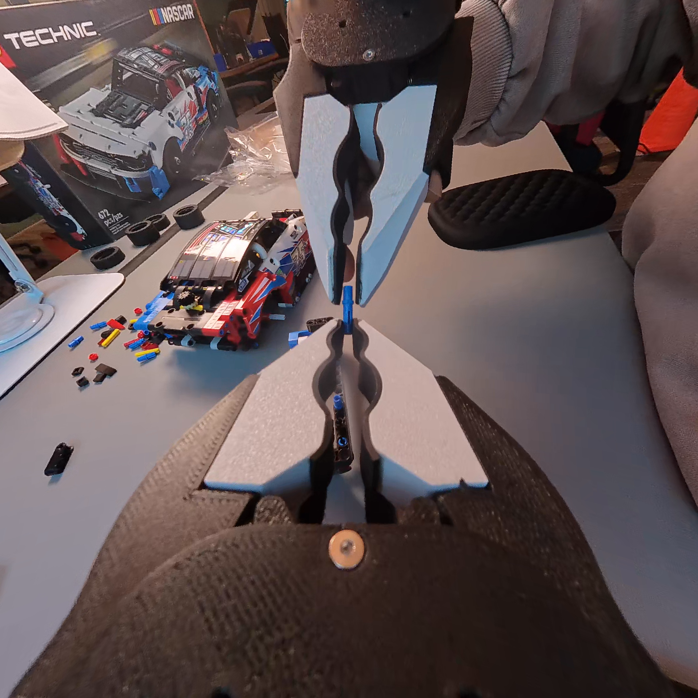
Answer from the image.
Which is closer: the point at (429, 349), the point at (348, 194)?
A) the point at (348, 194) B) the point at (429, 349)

A)

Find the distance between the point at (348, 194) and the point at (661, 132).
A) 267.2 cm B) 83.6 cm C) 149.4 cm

A)

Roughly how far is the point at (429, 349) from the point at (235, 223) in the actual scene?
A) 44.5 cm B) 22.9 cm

B)

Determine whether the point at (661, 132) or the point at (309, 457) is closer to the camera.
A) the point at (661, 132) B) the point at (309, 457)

B)

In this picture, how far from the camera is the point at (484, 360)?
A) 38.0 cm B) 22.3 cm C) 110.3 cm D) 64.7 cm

B)

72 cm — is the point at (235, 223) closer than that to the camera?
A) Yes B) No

A)

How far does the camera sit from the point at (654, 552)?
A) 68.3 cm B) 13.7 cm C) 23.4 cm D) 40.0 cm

B)

